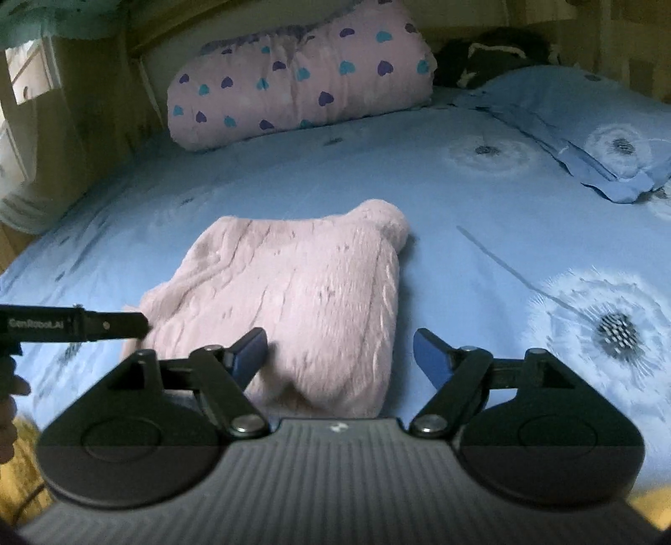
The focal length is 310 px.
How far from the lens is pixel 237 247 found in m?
0.303

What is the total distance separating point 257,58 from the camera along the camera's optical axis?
787 millimetres

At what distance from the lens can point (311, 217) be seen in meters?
0.425

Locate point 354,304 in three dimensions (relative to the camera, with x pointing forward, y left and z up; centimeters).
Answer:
(16.8, -0.7, -2.3)

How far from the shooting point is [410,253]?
0.306 meters

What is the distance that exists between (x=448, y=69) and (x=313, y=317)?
128.3 cm

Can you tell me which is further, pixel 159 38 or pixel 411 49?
pixel 159 38

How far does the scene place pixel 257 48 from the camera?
79.7 cm

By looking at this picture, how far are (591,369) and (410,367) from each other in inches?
5.17

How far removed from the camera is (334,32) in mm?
722

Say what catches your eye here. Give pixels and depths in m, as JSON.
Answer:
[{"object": "pillow", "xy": [587, 125], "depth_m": 0.360}]

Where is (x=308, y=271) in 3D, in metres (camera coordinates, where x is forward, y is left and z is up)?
(0.196, 0.021, -0.006)

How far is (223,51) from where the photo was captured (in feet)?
2.720

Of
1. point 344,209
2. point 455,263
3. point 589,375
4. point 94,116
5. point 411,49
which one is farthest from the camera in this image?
point 94,116

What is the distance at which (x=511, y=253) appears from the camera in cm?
27.2

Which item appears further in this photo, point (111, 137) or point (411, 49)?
point (111, 137)

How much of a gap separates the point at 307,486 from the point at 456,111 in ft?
2.939

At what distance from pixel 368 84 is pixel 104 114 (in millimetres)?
1265
